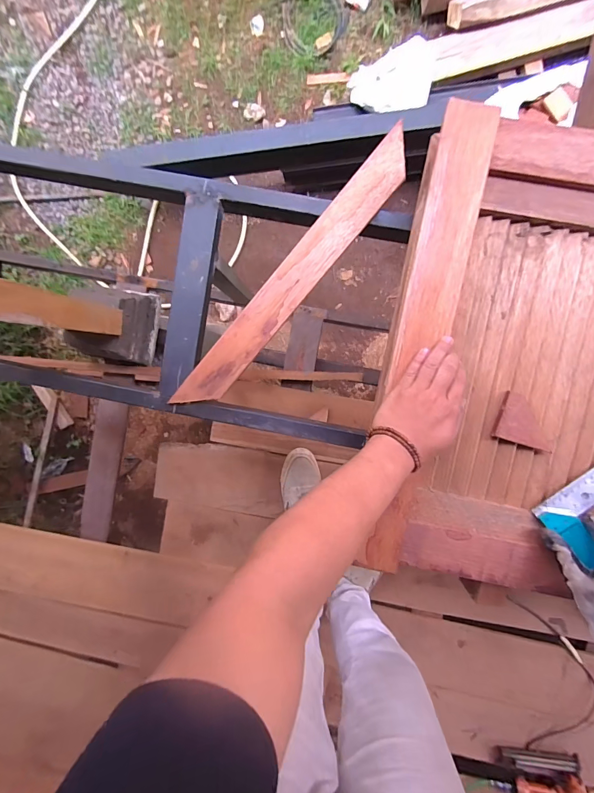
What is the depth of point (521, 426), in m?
0.472
